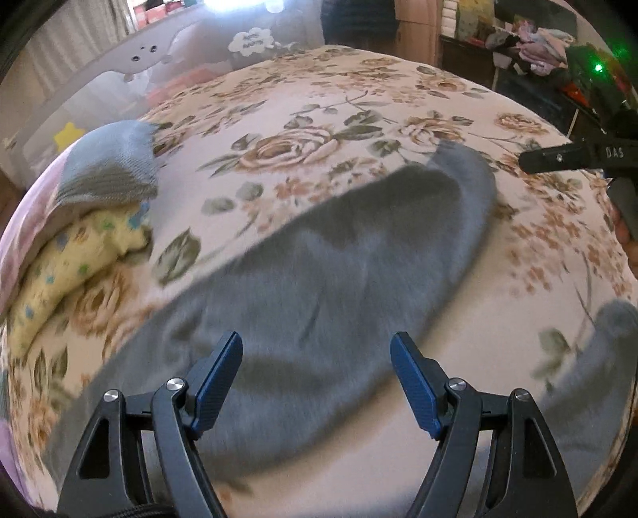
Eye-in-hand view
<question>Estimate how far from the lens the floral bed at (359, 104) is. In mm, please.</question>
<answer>It's roughly 426 mm from the lens.</answer>
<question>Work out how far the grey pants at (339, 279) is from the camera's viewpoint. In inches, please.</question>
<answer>I'd say 9.0 in.</answer>
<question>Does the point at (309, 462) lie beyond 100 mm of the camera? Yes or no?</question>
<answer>yes</answer>
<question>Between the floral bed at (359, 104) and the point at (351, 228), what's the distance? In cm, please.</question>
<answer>35.8 cm or so.</answer>
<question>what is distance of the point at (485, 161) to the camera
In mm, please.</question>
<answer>267 mm or so.</answer>
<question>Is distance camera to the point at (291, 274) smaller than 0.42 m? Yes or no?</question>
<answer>yes</answer>
